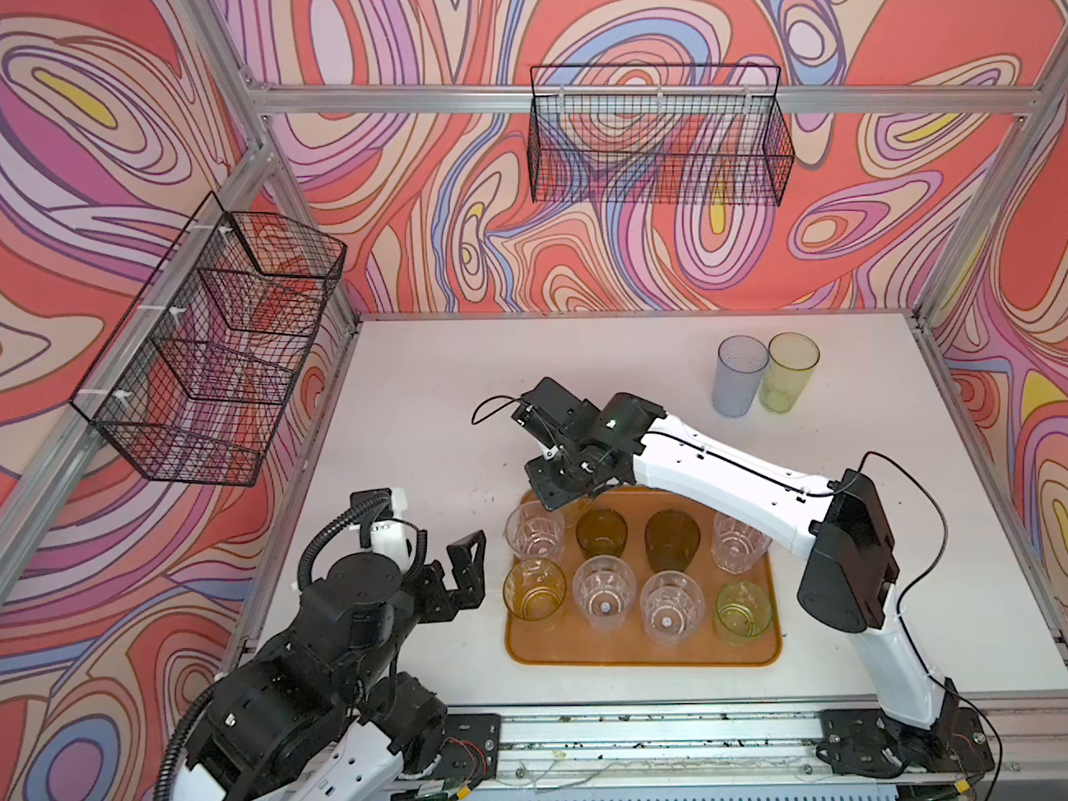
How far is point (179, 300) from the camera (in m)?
0.73
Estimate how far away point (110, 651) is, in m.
0.67
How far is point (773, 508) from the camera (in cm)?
52.3
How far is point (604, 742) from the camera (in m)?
0.77
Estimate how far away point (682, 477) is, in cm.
56.5
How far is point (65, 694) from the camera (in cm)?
61.4
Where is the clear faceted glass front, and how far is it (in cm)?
(604, 586), 87.0 cm
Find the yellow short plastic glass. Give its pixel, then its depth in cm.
(534, 589), 87.0 cm
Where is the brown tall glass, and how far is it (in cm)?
(671, 536), 85.6 cm
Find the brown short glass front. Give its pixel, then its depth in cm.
(599, 530), 85.8 cm
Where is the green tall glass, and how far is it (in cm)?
(792, 356), 98.3 cm
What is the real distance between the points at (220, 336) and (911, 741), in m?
0.98
